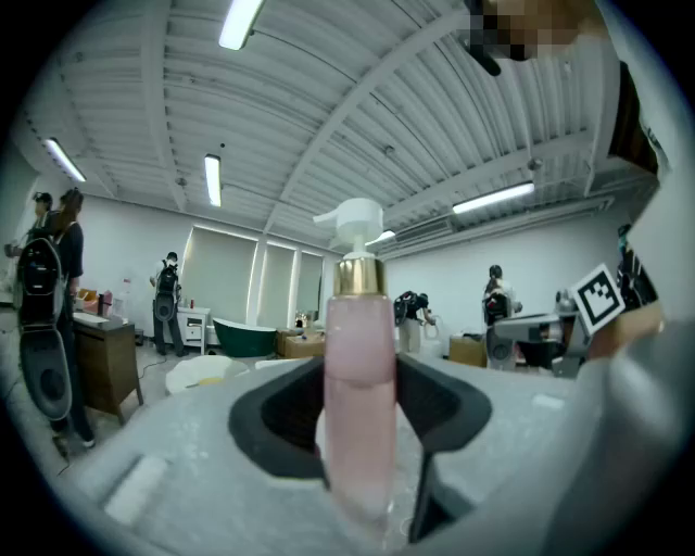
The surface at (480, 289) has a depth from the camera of 2661 millimetres.
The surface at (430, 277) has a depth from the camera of 3540 millimetres.
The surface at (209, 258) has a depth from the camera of 2761 millimetres.
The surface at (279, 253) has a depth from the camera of 3771 millimetres.
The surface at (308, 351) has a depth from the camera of 2470 millimetres.
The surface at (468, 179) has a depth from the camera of 1654 millimetres.
